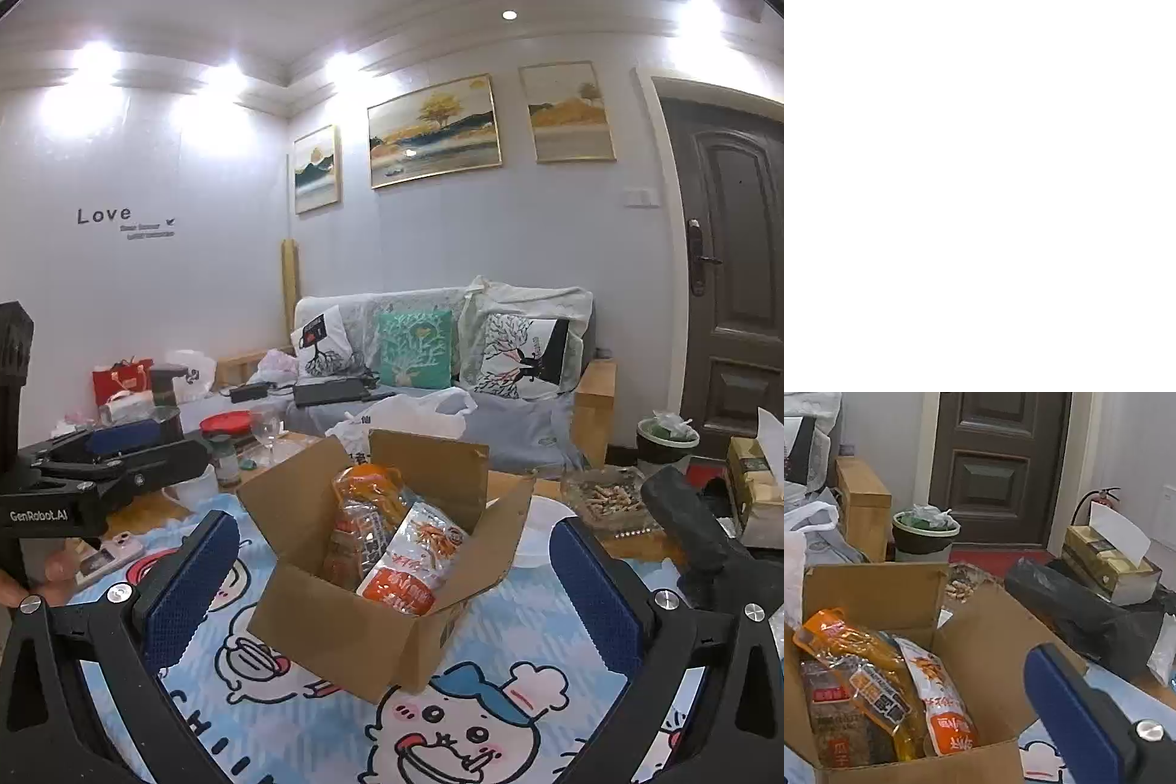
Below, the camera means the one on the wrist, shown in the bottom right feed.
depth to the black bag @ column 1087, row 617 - 55.8 cm
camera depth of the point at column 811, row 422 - 137.7 cm
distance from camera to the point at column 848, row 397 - 154.8 cm
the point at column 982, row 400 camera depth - 204.0 cm
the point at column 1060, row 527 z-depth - 248.5 cm
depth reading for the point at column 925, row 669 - 32.6 cm
